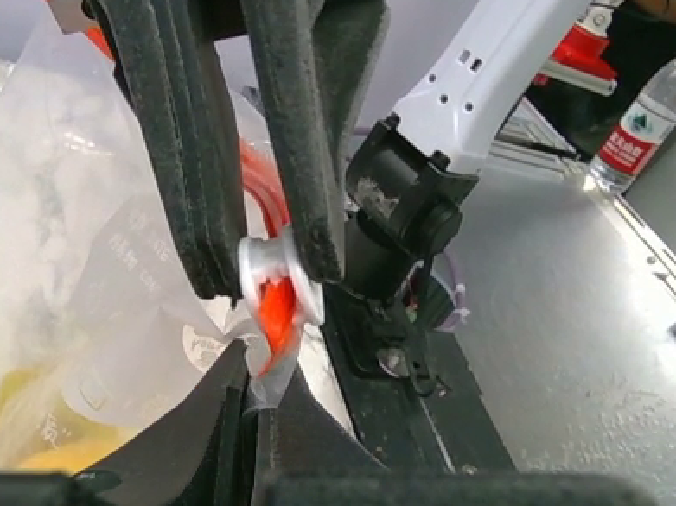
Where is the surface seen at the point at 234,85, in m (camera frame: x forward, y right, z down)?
(0.760, -0.117, -0.188)

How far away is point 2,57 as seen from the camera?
0.645 meters

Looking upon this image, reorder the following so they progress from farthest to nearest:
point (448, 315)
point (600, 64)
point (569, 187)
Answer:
1. point (600, 64)
2. point (569, 187)
3. point (448, 315)

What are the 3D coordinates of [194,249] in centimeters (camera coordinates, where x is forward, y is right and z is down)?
(9.2, -2.0, 0.0)

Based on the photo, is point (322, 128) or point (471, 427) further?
point (471, 427)

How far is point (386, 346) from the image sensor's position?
53.1 centimetres

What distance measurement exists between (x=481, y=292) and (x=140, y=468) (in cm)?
60.4

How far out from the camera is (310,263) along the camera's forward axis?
0.095 meters

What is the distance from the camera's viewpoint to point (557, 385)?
1.959ft

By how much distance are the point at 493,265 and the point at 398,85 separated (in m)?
0.250

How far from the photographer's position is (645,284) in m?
0.830

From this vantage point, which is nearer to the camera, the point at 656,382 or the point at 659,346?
the point at 656,382

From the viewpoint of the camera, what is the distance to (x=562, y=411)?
0.573 metres

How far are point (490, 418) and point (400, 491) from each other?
52.2 cm

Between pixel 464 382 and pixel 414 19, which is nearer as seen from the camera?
pixel 464 382

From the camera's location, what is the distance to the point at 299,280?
0.098m

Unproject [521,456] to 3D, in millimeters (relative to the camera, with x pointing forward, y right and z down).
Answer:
(510, 136, 152)

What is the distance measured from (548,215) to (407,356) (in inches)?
16.32

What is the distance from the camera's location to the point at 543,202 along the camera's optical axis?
0.887m

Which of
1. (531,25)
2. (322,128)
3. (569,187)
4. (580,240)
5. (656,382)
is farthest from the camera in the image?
(569,187)

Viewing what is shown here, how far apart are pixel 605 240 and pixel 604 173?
17.5 centimetres

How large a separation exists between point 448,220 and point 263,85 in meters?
0.406

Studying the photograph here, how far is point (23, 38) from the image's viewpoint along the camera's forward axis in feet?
2.097
